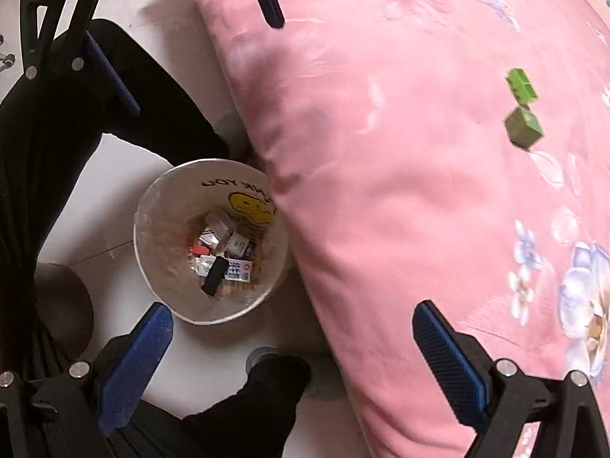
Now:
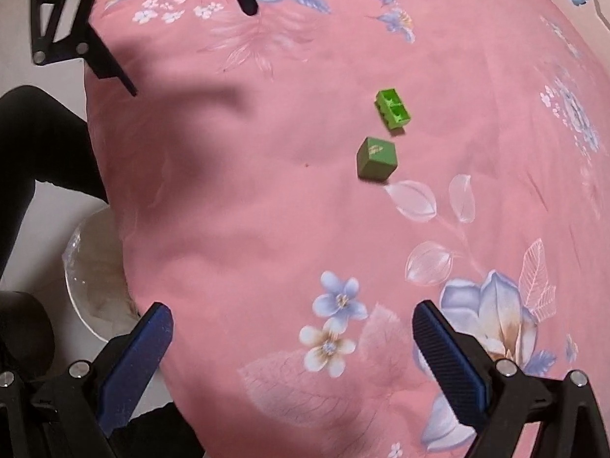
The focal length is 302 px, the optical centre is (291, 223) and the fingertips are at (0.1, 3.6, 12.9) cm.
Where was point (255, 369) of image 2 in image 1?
[477, 318]
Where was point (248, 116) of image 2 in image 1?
[429, 66]
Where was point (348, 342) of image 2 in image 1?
[530, 291]
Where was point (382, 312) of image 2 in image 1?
[547, 264]
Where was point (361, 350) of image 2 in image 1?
[536, 299]
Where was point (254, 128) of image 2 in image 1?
[437, 78]
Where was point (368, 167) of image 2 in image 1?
[523, 132]
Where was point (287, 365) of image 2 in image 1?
[500, 311]
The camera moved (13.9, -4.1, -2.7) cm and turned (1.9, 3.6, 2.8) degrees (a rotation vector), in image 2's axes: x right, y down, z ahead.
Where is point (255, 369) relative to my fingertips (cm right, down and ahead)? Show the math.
Match in image 1: (477, 318)
Lens distortion: too large to triangulate
Depth: about 19.5 cm
Right of the camera: about -2.5 cm
Down from the camera: about 10.3 cm
From the fingertips = (right, down, depth) - fingertips = (-2.5, 10.3, 19.5) - (0.1, 3.6, 12.9) = (-2.6, 6.7, 6.6) cm
Between the fingers? no
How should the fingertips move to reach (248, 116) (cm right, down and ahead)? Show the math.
Match in image 1: (429, 66)
Lens distortion: too large to triangulate
Depth: about 25.7 cm
Right of the camera: about -3.9 cm
Down from the camera: about -9.6 cm
From the fingertips = (right, down, depth) - fingertips = (-3.9, -9.6, 25.7) - (0.1, 3.6, 12.9) = (-4.0, -13.2, 12.8) cm
Between the fingers? no
